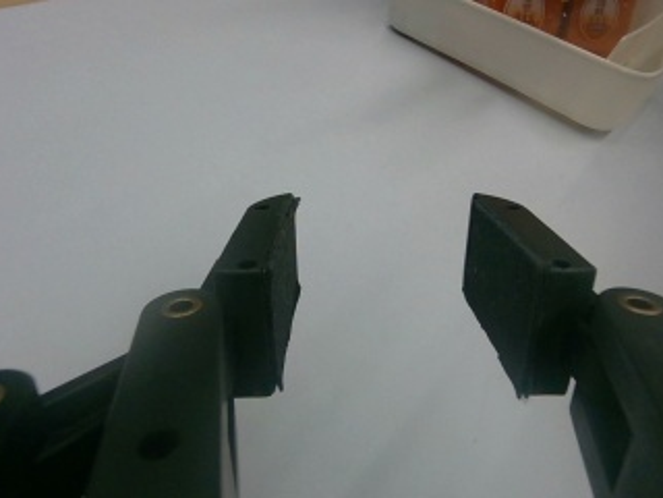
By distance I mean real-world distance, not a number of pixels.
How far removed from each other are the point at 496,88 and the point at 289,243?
31.4 centimetres

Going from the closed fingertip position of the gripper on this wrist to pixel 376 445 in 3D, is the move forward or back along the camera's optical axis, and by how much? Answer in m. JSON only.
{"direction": "forward", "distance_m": 0.057}

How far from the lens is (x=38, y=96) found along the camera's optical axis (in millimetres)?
273

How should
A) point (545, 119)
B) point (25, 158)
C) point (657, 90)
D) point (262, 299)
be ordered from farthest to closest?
point (657, 90)
point (545, 119)
point (25, 158)
point (262, 299)

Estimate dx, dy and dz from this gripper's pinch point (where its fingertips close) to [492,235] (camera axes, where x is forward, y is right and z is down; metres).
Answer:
(-0.011, 0.025, 0.002)

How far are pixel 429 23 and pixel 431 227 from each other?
8.12 inches

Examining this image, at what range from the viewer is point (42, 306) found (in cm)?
18.5

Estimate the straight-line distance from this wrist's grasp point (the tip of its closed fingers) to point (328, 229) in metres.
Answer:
0.12

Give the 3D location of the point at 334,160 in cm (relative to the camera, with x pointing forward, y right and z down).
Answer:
(26.9, 0.2, -5.2)

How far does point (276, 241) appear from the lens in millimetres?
91

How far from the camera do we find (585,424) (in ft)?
0.24

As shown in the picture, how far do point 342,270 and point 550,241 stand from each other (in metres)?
0.14

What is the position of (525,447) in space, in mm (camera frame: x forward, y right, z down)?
(170, 75, 77)

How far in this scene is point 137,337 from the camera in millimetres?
70

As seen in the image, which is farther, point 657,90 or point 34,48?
point 657,90

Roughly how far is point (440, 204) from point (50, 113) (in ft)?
0.75

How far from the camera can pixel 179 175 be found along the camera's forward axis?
0.24 metres

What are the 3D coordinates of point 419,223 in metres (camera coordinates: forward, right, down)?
(0.243, 0.048, -0.014)

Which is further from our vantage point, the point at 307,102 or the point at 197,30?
the point at 197,30

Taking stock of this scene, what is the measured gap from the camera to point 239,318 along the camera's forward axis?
3.23 inches

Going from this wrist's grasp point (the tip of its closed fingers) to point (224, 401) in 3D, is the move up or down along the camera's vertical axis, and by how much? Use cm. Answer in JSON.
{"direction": "down", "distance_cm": 2.5}

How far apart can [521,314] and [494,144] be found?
24.4cm

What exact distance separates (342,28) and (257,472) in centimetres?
35.4

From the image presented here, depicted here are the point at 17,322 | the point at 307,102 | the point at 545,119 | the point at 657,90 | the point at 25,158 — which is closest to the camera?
the point at 17,322

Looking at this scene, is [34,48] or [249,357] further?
[34,48]

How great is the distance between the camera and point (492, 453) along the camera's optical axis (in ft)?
0.55

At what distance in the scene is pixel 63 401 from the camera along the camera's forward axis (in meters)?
0.07
